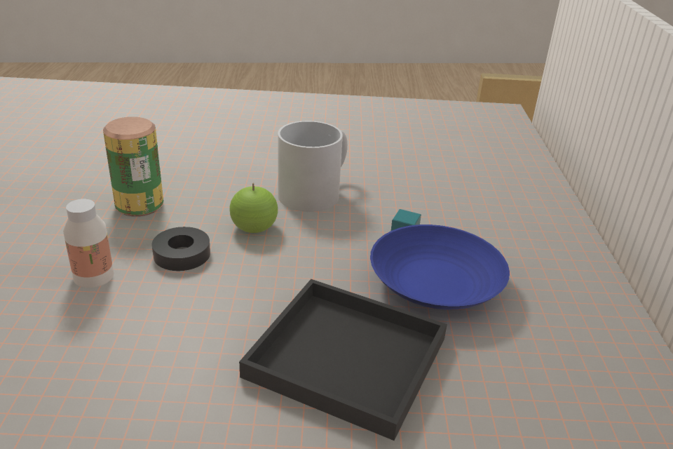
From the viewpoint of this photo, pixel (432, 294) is 76.0 cm away.
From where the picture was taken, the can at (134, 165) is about 83.5 cm away.
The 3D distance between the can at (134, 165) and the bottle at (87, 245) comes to 15.6 cm.
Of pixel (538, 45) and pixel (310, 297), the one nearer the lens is pixel (310, 297).
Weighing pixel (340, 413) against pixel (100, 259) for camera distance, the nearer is pixel (340, 413).
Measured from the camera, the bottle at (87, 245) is 71.6 cm away.
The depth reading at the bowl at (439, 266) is 80.8 cm.
